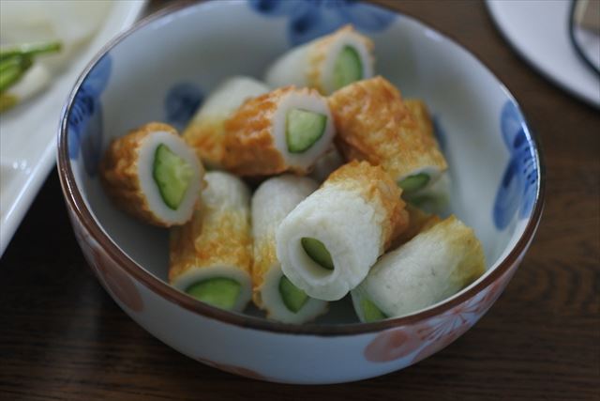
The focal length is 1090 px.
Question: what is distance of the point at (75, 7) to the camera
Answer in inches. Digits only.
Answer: 15.1

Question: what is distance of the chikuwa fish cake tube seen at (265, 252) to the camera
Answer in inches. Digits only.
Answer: 11.8

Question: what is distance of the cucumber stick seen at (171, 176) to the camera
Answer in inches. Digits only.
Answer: 12.2

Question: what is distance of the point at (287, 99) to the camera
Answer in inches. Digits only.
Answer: 12.4

